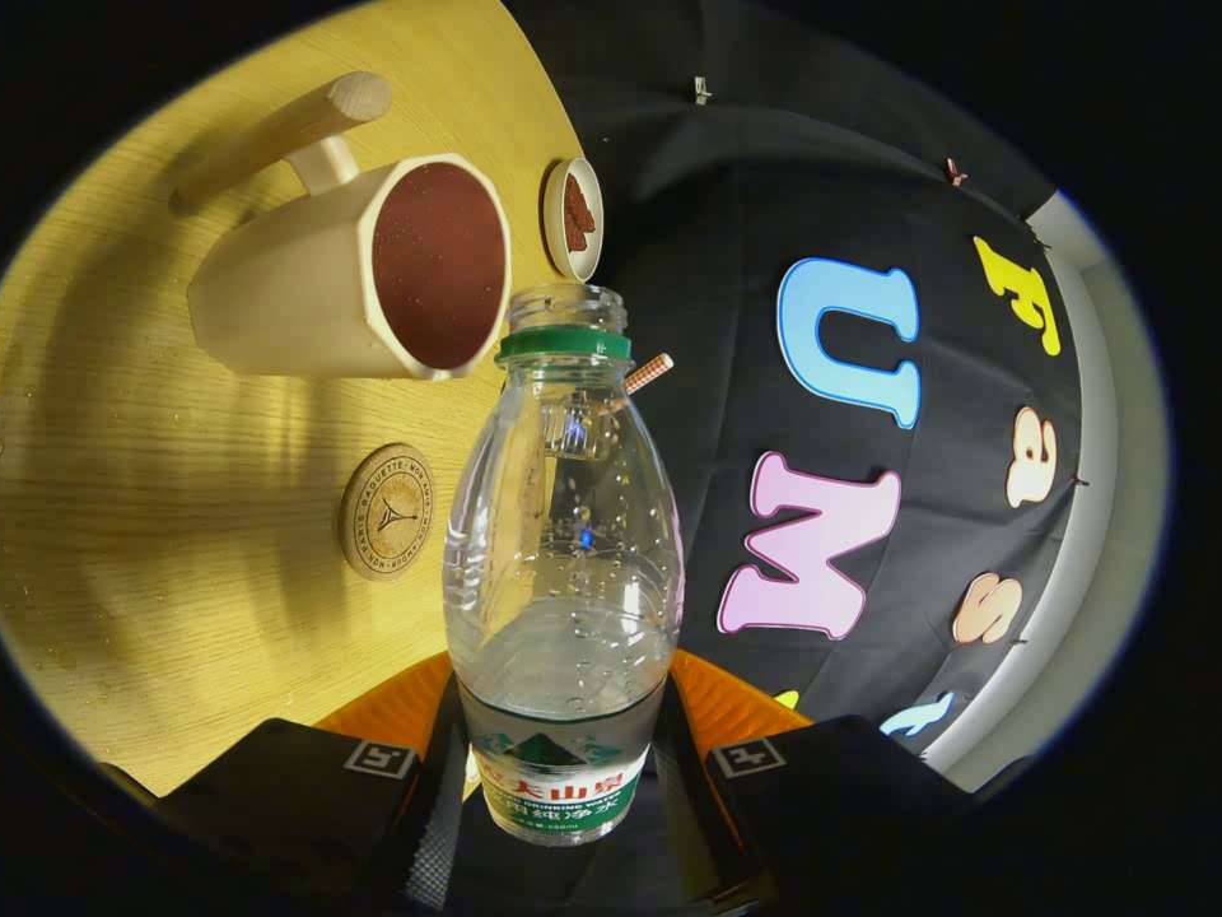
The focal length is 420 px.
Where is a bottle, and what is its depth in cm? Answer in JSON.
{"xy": [563, 564], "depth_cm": 8.8}
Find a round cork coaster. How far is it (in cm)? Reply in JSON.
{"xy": [387, 501], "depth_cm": 23.8}
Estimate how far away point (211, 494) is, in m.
0.130
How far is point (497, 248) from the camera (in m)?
0.132
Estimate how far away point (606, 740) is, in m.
0.088
